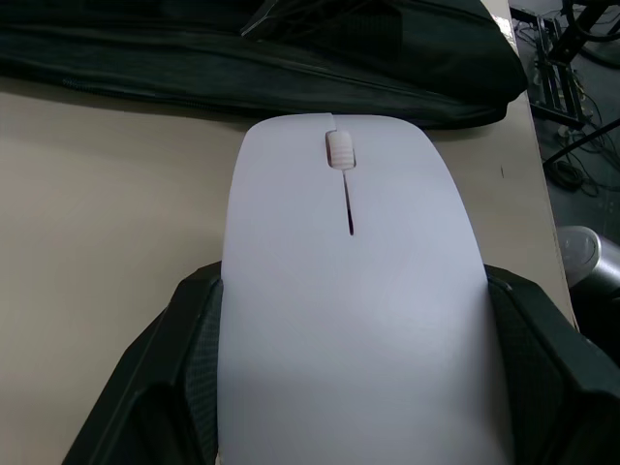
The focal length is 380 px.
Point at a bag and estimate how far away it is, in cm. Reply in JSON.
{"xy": [431, 63], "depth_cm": 23.3}
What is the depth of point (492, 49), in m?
0.240
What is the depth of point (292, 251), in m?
0.081
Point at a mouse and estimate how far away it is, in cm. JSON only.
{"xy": [360, 356], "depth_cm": 7.0}
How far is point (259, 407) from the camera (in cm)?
6.8
